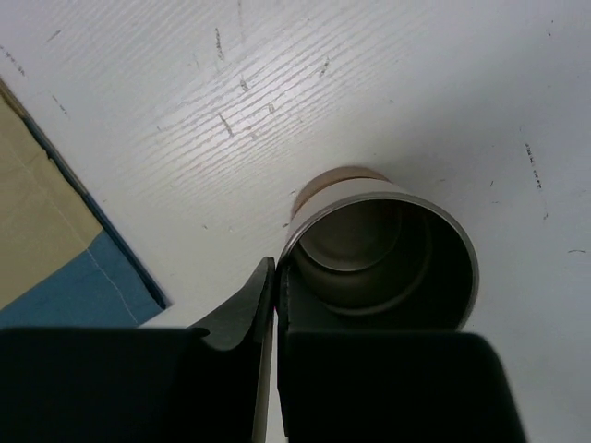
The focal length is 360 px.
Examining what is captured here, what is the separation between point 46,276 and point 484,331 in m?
0.299

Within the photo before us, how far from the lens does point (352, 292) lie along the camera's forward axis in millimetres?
193

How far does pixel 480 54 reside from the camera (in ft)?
0.598

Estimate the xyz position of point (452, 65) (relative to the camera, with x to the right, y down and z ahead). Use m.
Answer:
(0.081, -0.083, 0.185)

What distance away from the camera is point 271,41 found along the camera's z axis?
0.631ft

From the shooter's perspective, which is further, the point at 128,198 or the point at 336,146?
the point at 128,198

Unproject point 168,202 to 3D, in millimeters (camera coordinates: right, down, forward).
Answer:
(-80, -15, 227)

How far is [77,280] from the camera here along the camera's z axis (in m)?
0.251

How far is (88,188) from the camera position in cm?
23.0

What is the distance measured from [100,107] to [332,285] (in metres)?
0.172

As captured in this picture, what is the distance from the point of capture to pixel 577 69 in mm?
179

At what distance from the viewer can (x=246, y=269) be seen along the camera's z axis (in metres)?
0.234

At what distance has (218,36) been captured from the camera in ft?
0.639

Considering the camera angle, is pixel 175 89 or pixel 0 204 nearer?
pixel 175 89

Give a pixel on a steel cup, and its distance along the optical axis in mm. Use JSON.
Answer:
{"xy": [379, 250], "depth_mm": 203}

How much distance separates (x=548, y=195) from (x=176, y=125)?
21.4cm

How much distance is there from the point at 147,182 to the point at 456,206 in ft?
0.610
